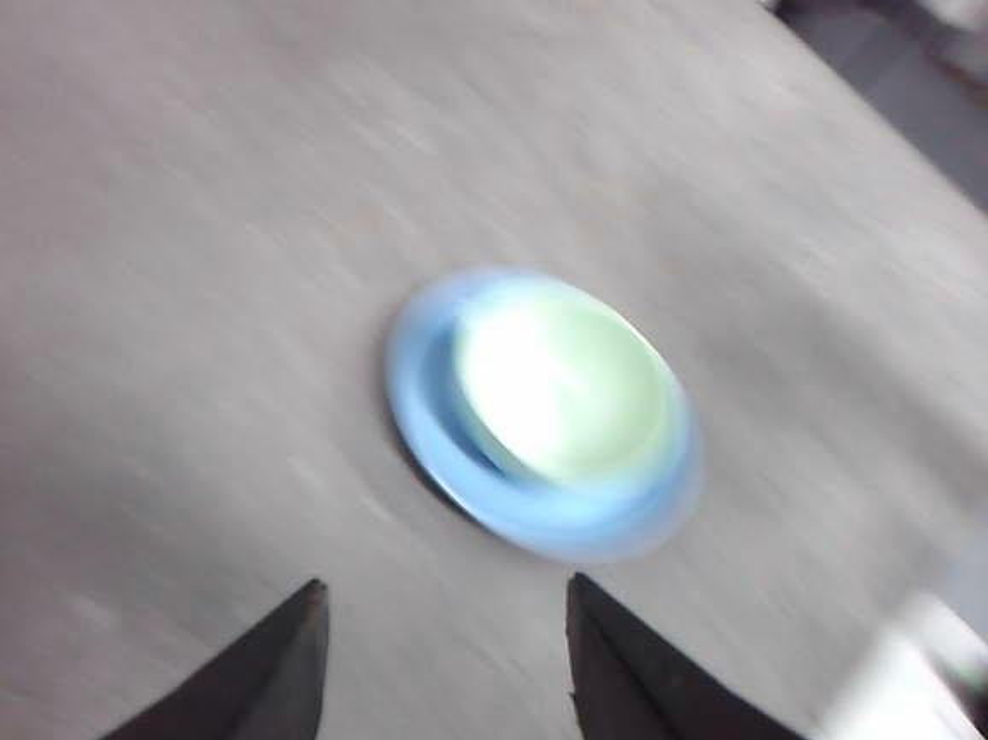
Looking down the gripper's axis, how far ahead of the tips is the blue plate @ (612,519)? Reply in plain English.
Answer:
325 mm more.
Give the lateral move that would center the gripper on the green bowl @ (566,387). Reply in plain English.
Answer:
76 mm right.
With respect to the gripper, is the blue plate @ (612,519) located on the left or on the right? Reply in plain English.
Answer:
Should be right.
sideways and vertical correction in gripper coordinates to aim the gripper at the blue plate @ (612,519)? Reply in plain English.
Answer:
Go 99 mm right and 160 mm down.
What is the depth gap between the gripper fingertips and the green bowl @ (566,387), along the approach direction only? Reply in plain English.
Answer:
Still 392 mm.
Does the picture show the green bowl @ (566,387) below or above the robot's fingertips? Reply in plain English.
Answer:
In the picture, the green bowl @ (566,387) is above the robot's fingertips.
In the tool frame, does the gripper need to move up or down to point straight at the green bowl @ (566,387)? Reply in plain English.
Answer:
Go down.
